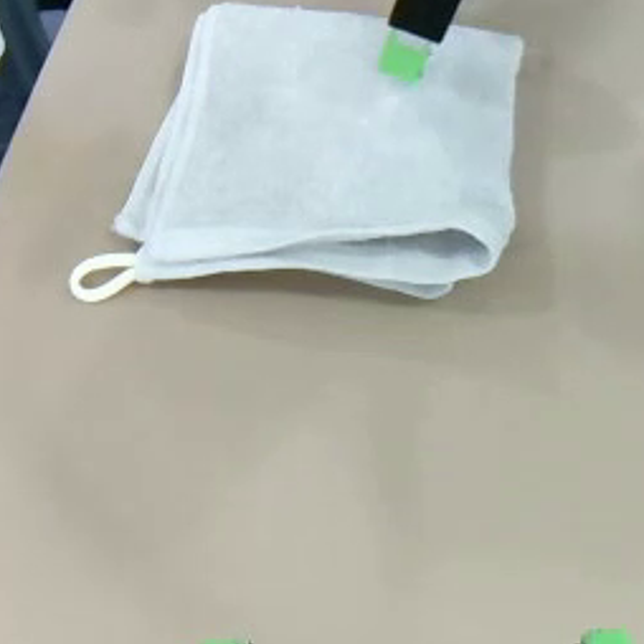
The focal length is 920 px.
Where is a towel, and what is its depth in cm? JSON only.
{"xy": [292, 155], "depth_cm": 47.1}
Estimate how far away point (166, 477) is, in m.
0.406
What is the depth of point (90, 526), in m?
0.395
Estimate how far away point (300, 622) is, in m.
0.388
